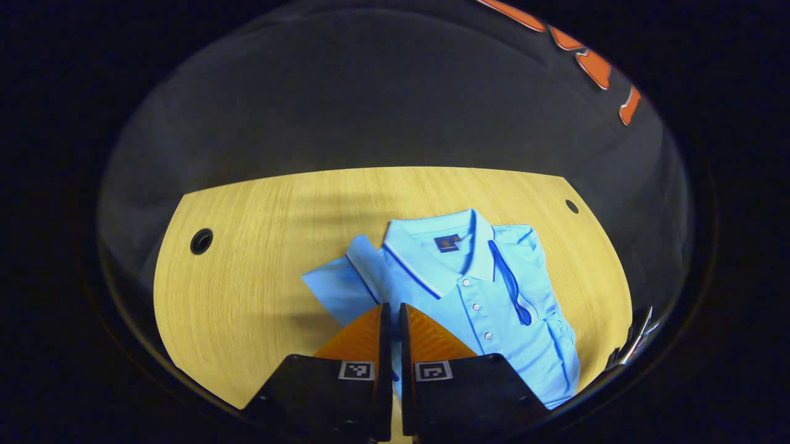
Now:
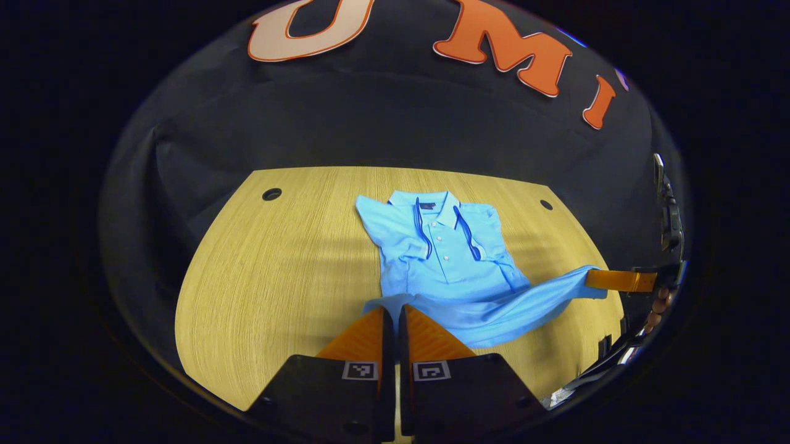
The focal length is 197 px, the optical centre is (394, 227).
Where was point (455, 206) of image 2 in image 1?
[490, 238]
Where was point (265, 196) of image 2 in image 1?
[194, 246]
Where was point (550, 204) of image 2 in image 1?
[576, 205]
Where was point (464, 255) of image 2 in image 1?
[507, 322]
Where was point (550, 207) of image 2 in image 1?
[576, 210]
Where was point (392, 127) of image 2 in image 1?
[377, 100]
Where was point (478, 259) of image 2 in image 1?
[527, 323]
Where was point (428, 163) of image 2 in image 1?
[435, 159]
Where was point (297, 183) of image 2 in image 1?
[232, 216]
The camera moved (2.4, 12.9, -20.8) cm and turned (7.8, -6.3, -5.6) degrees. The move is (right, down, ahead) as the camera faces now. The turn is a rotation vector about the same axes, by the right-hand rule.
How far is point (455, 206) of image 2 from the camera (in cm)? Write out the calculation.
Same point in image 1: (490, 238)
Lens distortion: too large to triangulate
Depth by eye ≈ 45.8 cm
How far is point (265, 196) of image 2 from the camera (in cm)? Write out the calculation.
Same point in image 1: (194, 246)
Lens distortion: too large to triangulate
Depth by eye ≈ 44.8 cm
